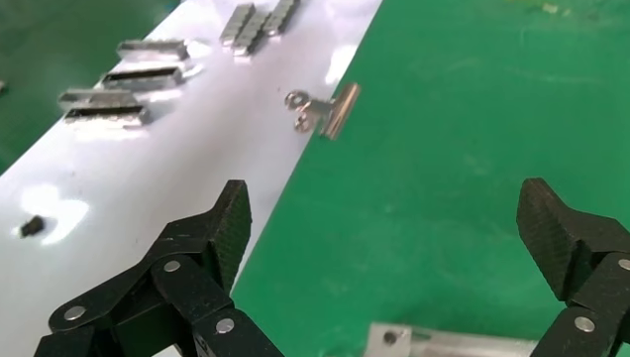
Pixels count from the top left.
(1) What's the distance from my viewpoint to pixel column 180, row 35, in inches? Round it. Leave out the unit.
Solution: 28
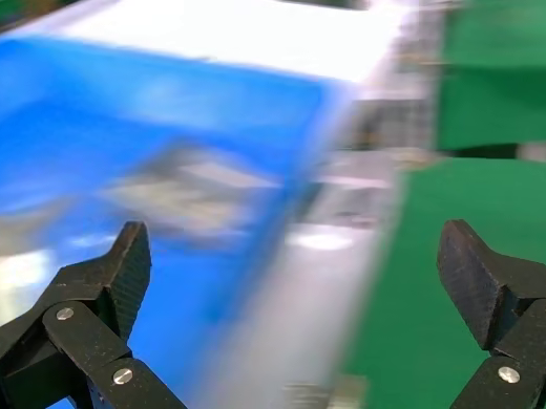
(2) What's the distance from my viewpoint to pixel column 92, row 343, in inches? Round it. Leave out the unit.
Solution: 4
